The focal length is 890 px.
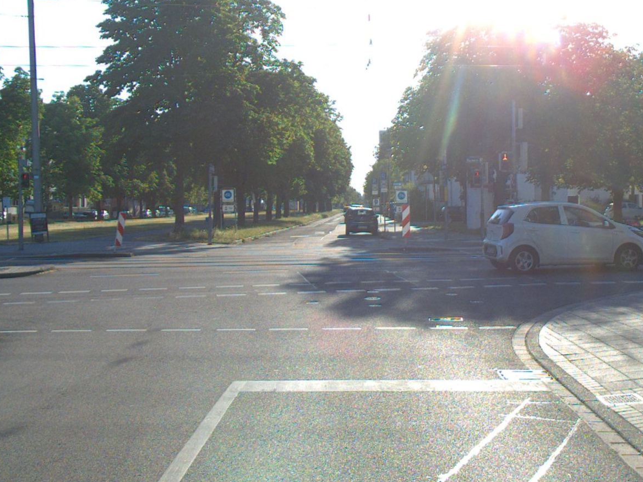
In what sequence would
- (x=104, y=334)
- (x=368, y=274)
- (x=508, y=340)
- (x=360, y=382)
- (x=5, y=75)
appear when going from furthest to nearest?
(x=5, y=75)
(x=368, y=274)
(x=104, y=334)
(x=508, y=340)
(x=360, y=382)

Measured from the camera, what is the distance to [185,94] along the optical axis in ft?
145

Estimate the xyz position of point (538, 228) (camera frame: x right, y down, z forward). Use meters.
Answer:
(4.63, -0.26, 18.67)

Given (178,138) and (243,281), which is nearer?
(243,281)

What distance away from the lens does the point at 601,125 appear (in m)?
37.9

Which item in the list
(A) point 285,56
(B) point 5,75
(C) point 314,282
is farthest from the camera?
(B) point 5,75

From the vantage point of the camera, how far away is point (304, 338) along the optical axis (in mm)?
10693

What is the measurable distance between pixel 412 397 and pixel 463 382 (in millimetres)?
692

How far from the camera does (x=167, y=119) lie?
40.8 m

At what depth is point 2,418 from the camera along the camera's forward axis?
21.9 feet

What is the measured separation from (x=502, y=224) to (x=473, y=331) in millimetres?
7867

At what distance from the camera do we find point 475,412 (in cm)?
674

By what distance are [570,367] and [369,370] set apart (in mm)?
1977

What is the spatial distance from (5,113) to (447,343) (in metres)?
73.0

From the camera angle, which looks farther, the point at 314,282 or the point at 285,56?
the point at 285,56

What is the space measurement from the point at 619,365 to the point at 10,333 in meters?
7.43

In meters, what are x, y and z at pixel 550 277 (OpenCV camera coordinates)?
(4.59, 0.69, 17.57)

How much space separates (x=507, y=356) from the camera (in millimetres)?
9336

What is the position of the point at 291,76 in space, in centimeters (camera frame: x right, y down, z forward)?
(-187, -976, 5530)

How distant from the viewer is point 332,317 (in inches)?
497

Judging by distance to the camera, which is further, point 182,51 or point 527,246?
point 182,51

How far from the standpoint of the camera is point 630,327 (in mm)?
10534

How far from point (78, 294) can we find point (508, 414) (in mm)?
11039
